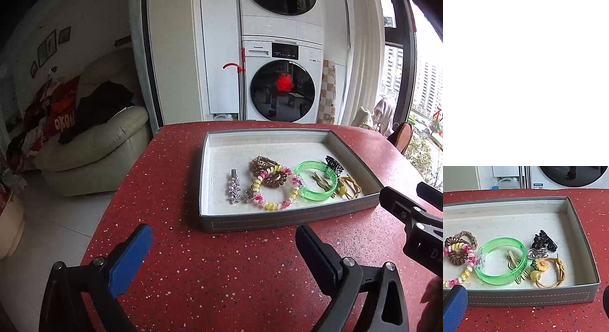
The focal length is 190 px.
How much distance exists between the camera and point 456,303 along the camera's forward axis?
9.9 centimetres

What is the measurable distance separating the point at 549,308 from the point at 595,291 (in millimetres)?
57

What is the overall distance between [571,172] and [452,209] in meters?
1.014

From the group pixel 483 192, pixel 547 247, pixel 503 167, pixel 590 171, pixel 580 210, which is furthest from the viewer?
pixel 503 167

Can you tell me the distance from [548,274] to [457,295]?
16.1cm

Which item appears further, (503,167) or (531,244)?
(503,167)

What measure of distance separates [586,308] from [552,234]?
0.475ft

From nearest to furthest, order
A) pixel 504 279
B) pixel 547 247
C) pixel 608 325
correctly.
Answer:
pixel 608 325 < pixel 504 279 < pixel 547 247

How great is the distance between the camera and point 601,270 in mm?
251

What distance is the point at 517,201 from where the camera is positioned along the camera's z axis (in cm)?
35.3

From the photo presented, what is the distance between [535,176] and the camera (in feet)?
3.972

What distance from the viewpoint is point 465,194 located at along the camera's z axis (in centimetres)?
47.7

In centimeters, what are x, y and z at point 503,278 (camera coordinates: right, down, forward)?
(-2.7, 3.6, 23.0)

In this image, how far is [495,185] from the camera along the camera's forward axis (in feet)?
3.944

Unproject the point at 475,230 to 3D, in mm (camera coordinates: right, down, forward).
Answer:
(-92, -33, 338)

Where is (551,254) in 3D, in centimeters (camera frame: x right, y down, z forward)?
(3.7, 0.8, 27.5)

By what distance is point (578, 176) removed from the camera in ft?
3.838

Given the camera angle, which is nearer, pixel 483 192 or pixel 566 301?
pixel 566 301

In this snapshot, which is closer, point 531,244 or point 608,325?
point 608,325

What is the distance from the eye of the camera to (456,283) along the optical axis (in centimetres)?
23.7

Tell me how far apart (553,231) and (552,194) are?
0.157 metres

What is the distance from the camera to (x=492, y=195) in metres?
0.457

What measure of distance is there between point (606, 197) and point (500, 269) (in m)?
0.314
